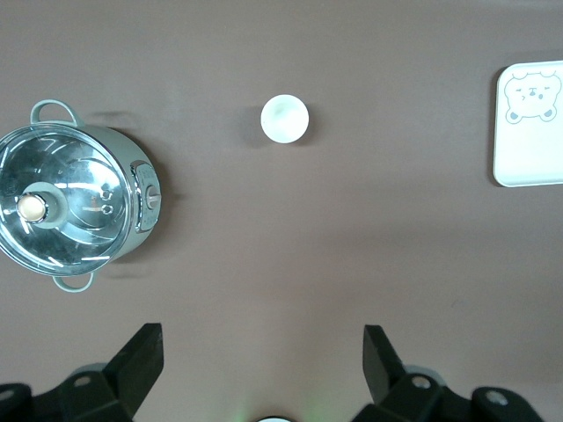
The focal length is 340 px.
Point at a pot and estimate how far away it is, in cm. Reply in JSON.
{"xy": [81, 186], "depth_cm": 58.8}
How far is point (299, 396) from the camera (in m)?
0.737
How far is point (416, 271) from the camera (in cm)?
68.4
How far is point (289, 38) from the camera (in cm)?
60.7
